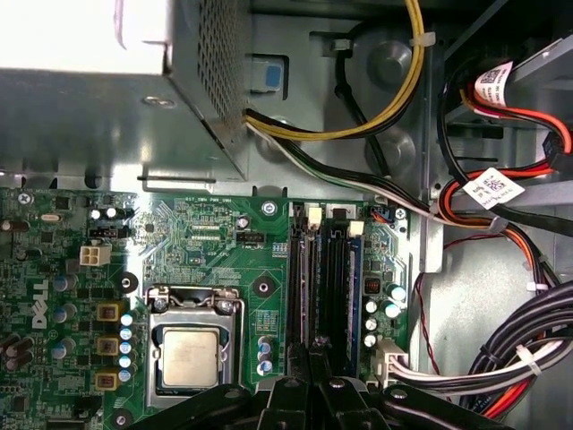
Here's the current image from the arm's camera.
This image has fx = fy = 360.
Give the 3D distance separating the square silver processor socket at pixel (190, 354) and the silver perforated power-supply box at pixel (90, 107). I need it in inches. No need to be exact. Tell me briefly.

Looks like 6 inches.

Which of the silver perforated power-supply box and the square silver processor socket is at the greater distance from the camera? Tell me briefly.

The square silver processor socket, by depth.

